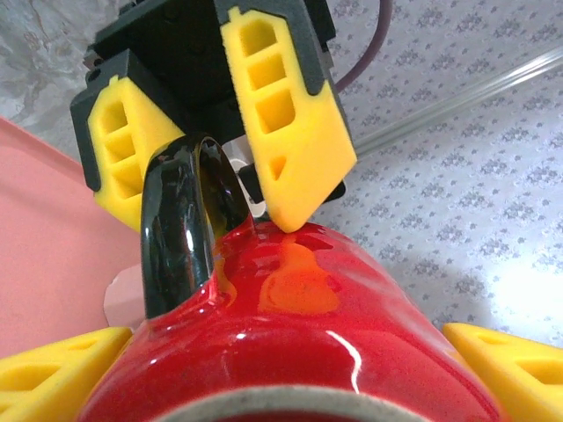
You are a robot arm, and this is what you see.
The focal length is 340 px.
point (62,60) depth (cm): 40
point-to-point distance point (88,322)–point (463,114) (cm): 87
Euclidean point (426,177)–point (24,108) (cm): 76
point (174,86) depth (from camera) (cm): 14
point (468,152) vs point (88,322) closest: point (88,322)
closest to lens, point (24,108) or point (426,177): point (24,108)
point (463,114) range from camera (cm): 83
